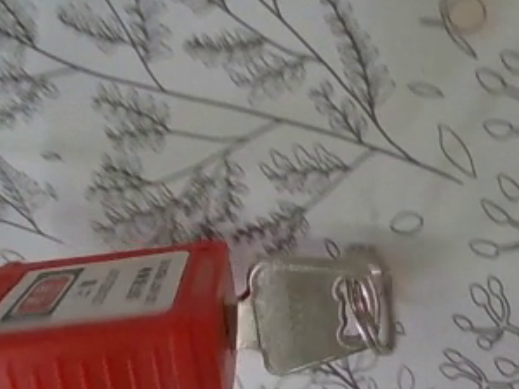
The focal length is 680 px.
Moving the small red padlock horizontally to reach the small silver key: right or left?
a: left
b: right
b
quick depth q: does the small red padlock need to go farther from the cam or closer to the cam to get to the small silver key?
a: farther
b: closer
a
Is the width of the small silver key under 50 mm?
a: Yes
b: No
a
